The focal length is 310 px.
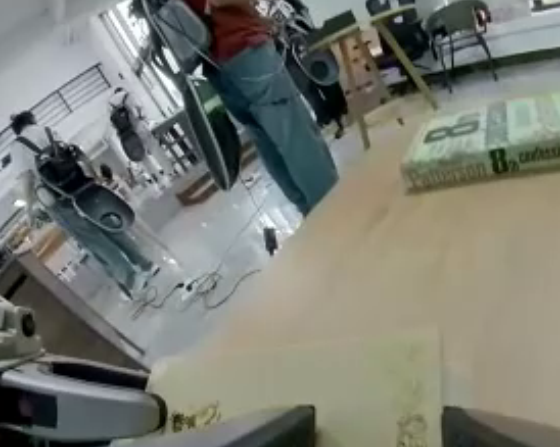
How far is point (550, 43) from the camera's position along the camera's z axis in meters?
1.710

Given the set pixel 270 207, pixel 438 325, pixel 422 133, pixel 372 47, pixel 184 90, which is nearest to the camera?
pixel 438 325

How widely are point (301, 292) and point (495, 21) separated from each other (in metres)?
3.020

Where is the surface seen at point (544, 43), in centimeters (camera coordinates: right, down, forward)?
(200.5, -160.3, 175.3)

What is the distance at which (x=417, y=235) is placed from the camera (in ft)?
1.063

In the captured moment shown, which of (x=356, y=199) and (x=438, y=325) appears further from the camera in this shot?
(x=356, y=199)

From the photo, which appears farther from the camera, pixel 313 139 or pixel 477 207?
pixel 313 139

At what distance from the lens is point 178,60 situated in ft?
3.381

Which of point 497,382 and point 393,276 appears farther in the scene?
point 393,276

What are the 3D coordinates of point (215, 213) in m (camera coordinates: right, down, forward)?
(-0.589, -0.096, 2.939)

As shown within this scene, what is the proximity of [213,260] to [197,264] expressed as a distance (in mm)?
174

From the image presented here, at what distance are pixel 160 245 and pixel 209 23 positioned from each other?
2.285 meters

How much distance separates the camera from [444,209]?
33.3 cm

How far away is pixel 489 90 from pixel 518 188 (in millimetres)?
2206

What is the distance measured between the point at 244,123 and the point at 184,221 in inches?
91.19

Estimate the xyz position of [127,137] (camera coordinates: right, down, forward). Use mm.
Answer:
(-2069, -1151, 4215)

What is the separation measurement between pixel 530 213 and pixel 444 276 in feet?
0.391

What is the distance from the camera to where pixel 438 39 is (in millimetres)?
2419

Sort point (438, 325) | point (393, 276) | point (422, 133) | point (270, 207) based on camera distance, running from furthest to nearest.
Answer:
point (270, 207)
point (422, 133)
point (393, 276)
point (438, 325)

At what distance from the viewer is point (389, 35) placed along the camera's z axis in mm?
1293

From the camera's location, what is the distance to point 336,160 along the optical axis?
231.0 cm

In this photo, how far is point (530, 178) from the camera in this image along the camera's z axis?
0.927 ft

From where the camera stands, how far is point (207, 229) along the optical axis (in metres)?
2.646
